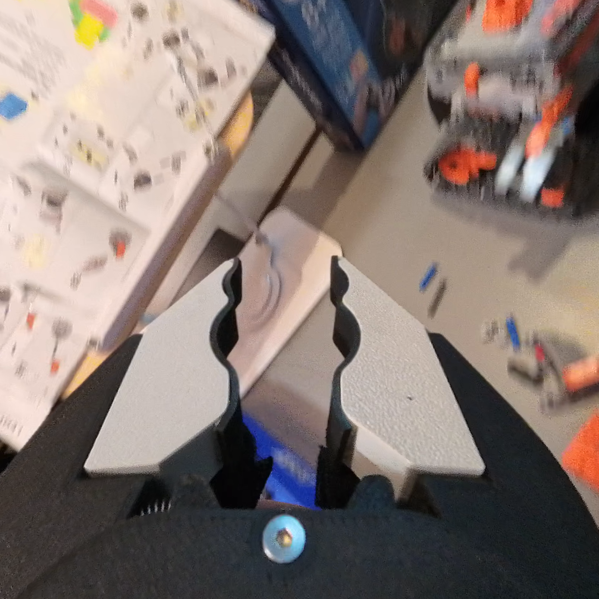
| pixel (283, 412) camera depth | 37cm |
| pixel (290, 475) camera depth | 28cm |
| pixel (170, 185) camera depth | 29cm |
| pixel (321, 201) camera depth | 45cm |
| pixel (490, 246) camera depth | 30cm |
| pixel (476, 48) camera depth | 23cm |
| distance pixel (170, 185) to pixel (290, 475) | 26cm |
